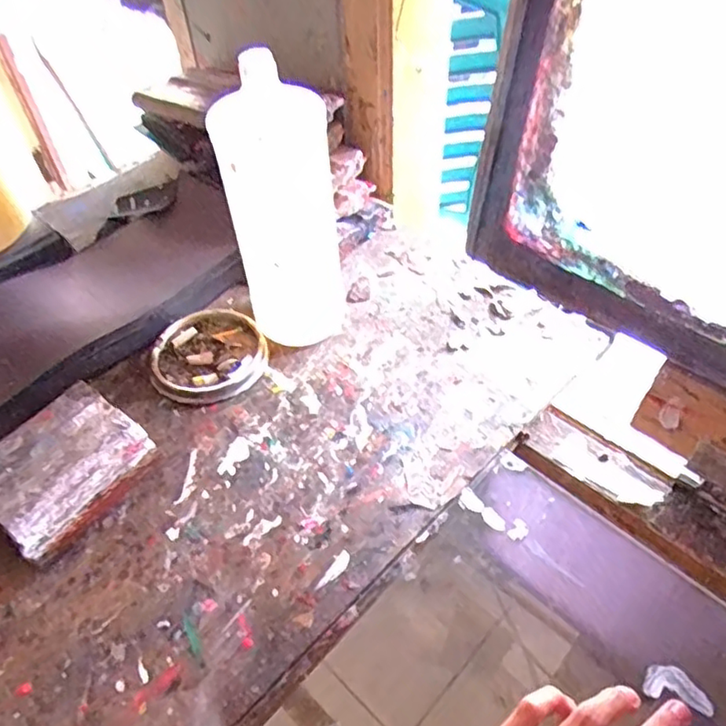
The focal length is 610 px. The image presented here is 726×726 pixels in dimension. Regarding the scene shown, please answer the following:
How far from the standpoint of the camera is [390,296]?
0.591m

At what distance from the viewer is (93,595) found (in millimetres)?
409

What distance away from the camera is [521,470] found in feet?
1.513

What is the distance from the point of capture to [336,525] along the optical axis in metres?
0.440

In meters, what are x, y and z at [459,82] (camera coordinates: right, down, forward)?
(0.107, -0.311, 0.680)

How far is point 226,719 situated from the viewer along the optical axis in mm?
363

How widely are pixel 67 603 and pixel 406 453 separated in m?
0.256

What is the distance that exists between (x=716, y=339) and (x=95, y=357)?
1.542 ft

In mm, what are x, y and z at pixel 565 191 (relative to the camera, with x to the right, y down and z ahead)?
(132, -112, 402)

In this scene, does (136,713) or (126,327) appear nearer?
(136,713)

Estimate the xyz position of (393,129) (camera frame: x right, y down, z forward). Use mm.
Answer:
(31, -239, 626)

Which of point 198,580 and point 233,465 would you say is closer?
point 198,580

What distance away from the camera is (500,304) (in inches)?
22.50

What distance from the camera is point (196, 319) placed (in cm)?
56.2

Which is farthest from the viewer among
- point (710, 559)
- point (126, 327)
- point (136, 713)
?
point (126, 327)

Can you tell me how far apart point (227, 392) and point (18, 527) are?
17.8cm

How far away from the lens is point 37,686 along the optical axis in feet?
1.224

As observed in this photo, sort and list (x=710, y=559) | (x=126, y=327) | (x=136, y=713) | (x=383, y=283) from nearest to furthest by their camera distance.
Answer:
(x=136, y=713)
(x=710, y=559)
(x=126, y=327)
(x=383, y=283)

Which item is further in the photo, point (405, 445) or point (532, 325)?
point (532, 325)

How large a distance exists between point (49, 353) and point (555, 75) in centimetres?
44.7

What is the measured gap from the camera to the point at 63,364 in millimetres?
514

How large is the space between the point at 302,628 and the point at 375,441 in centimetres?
15.0

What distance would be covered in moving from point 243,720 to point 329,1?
0.584 m
